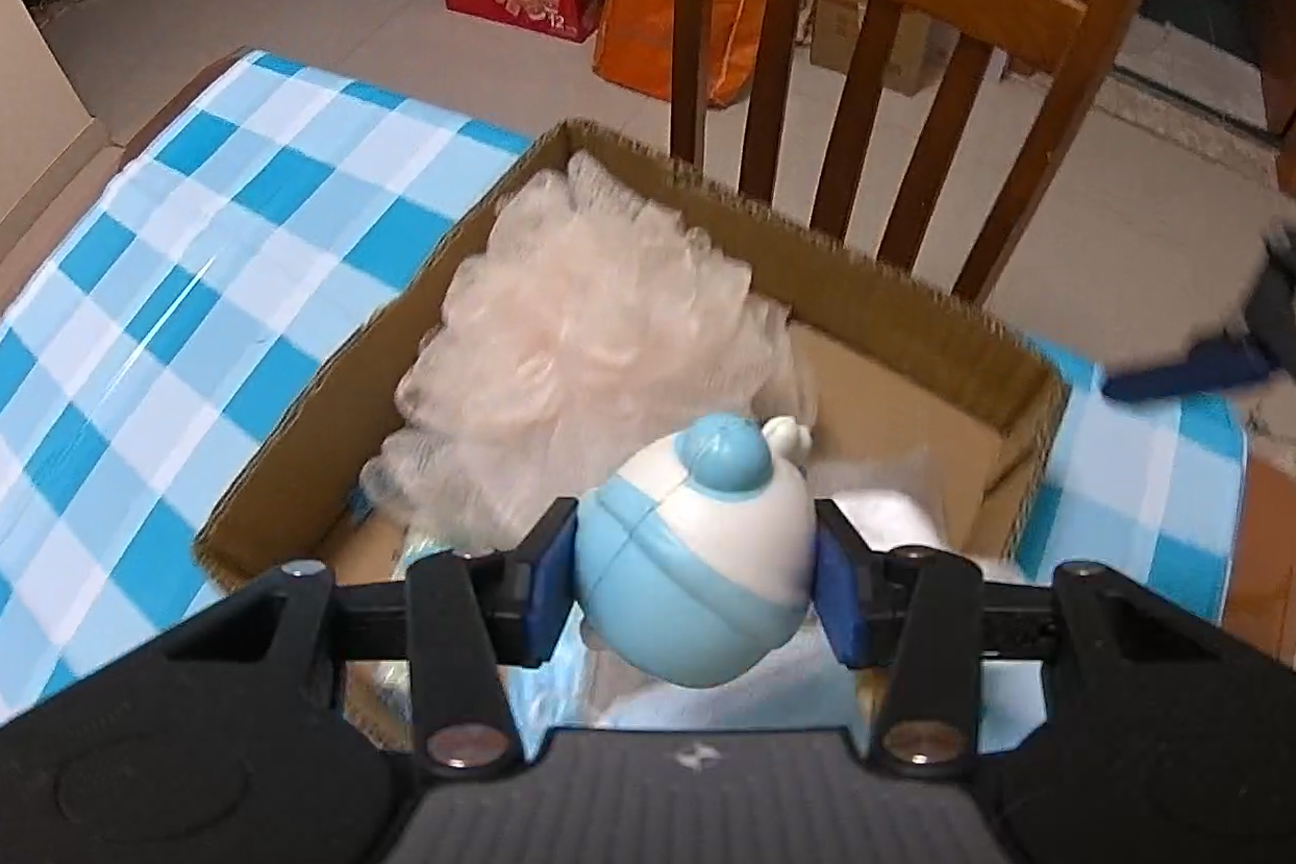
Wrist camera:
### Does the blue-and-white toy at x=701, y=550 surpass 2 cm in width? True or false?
True.

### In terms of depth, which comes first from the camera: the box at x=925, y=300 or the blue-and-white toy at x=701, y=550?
The blue-and-white toy.

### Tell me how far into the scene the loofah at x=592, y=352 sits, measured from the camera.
23.0 cm.

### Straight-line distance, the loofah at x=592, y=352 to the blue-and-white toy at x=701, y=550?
11.9 cm.

